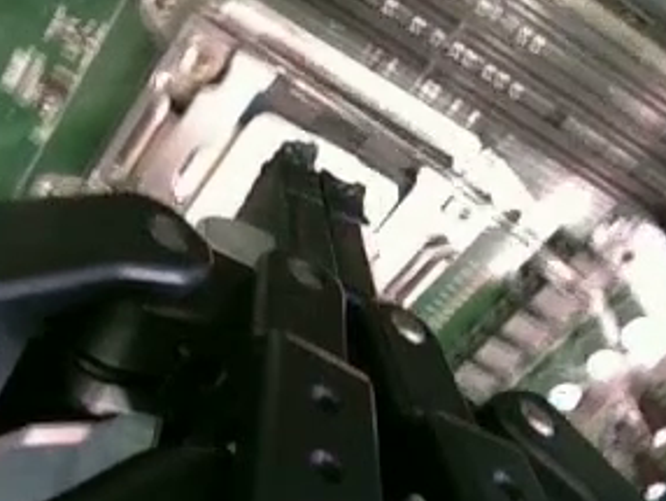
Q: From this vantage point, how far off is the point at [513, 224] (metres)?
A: 0.224
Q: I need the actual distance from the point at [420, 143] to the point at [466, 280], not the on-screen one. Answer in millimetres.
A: 42
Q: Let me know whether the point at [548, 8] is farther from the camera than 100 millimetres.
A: Yes
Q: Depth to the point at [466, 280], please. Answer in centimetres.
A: 23.4
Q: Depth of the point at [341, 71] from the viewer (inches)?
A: 7.8
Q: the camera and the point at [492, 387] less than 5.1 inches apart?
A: No
